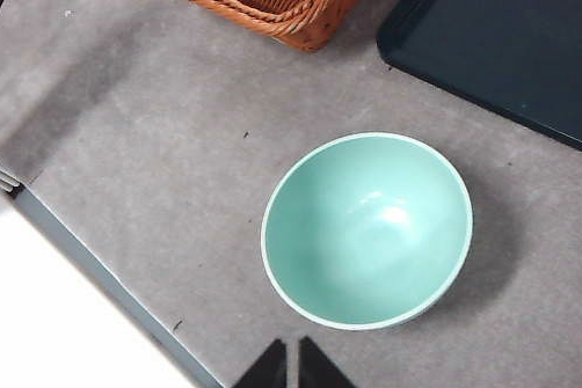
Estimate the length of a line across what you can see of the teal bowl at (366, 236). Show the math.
Actual size ≈ 12.5 cm
Opposite edges: (262, 231), (471, 231)
Size in pixels = 471 - 262 = 209 px
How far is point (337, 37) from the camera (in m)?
0.423
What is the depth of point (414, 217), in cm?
34.0
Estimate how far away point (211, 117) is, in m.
0.438
